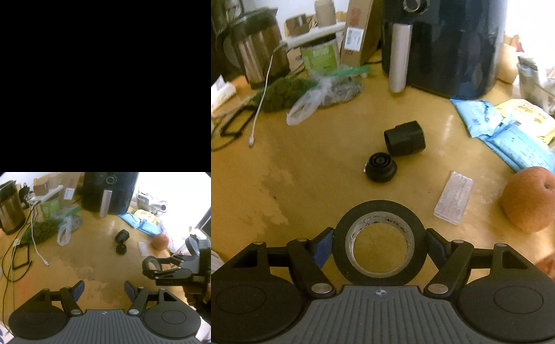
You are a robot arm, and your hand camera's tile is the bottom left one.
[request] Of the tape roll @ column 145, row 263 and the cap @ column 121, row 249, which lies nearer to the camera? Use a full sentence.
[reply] Measured from the camera, the closer of the tape roll @ column 145, row 263 and the cap @ column 121, row 249 is the tape roll.
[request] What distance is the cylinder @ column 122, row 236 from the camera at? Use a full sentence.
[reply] The cylinder @ column 122, row 236 appears at a camera distance of 34.7 cm.
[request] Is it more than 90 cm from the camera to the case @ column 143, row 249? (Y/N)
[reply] N
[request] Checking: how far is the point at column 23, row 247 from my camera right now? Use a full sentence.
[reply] Seen from the camera, the point at column 23, row 247 lies at a depth of 29.1 cm.
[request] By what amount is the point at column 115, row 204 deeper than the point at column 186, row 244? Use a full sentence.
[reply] Measured from the camera, the point at column 115, row 204 sits behind the point at column 186, row 244 by 17.5 cm.
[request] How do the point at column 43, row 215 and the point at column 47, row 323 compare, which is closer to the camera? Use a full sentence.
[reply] The nearer to the camera, of the point at column 43, row 215 and the point at column 47, row 323, is the point at column 47, row 323.
